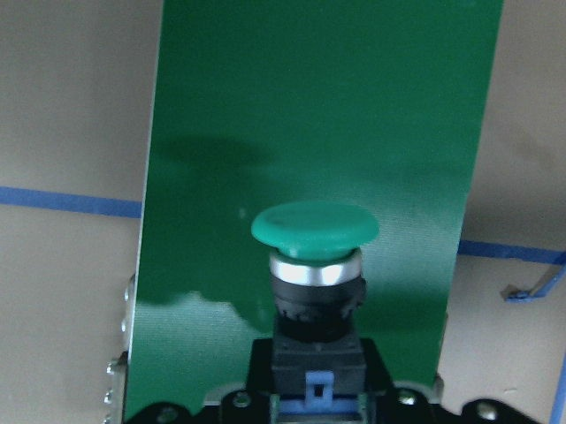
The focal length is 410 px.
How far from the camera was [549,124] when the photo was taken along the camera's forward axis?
27.7 centimetres

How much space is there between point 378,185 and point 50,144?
18.4 centimetres

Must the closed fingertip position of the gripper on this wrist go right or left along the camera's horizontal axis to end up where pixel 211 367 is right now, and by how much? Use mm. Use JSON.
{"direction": "left", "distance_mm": 46}

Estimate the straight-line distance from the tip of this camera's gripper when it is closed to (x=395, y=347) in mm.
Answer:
58

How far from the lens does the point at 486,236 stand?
0.282 meters

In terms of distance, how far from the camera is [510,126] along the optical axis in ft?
0.896

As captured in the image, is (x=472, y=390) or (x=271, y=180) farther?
(x=472, y=390)

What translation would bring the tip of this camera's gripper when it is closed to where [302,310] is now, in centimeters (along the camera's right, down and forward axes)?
(-0.7, -2.7, -3.2)

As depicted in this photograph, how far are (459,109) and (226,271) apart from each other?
0.426 feet

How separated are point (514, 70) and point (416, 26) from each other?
0.127m

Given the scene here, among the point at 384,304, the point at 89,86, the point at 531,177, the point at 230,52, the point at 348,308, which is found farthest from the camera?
the point at 531,177

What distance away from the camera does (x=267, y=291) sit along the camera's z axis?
7.39 inches

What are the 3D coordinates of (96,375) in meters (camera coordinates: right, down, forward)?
(-0.118, 0.102, 0.254)

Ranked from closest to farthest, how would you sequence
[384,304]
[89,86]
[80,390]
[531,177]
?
[384,304] < [89,86] < [80,390] < [531,177]

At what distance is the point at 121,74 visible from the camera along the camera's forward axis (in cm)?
23.3

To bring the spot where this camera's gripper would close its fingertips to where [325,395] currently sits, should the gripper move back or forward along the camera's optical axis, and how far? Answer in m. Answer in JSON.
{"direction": "back", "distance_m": 0.033}

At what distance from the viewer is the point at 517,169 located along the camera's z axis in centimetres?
27.8

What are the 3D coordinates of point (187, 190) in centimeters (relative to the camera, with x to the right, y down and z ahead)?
(-4.3, -0.9, 17.6)

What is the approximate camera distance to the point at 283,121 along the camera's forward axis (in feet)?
0.584

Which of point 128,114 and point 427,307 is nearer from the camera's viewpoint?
point 427,307

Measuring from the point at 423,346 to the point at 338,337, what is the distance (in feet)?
0.294

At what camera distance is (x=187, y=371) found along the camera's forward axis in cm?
18.7

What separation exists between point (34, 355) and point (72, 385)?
0.030 meters

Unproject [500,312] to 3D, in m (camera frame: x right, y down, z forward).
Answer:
(0.152, 0.072, 0.292)

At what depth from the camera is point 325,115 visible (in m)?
0.180

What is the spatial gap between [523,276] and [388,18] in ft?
0.698
